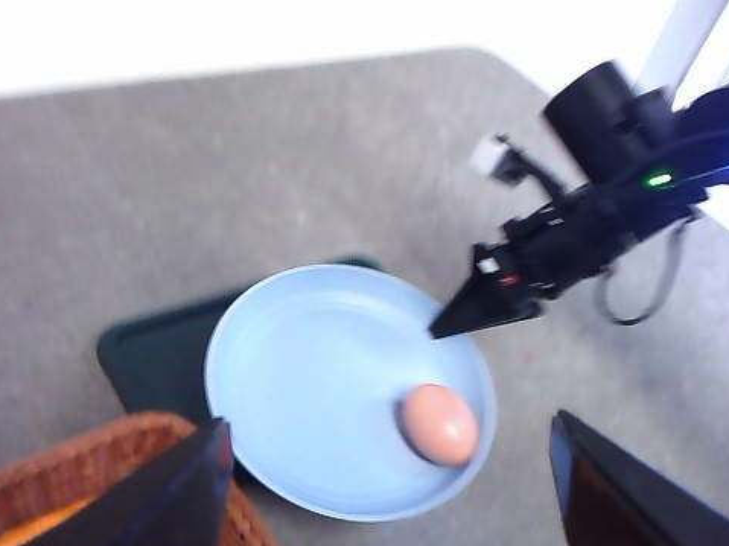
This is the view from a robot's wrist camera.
Query: In physical terms, which is narrower: the plate seen at (315,356) or the egg seen at (440,426)?
Result: The egg
Query: Toward which side of the frame must the plate seen at (315,356) be moved to get to the egg seen at (440,426)? Say left or right.
Result: Right
